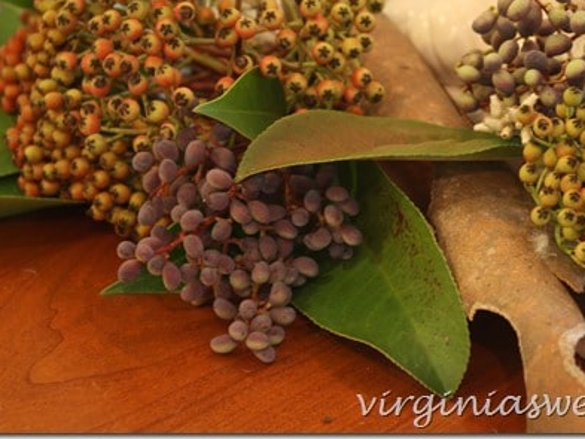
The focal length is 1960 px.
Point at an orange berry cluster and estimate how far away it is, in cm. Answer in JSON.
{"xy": [176, 36], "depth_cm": 58.0}
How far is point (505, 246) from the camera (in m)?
0.554
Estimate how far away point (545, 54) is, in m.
0.549
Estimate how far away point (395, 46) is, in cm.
63.5
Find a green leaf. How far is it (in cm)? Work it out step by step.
Pixel: (365, 140)
Edges: (252, 143), (517, 143)
Size in pixels = 517 - 252 = 265 px
Actual size ≈ 7.6 cm
Depth = focal length × actual size / size in pixels = 1960 × 7.6 / 265 = 56.2 cm
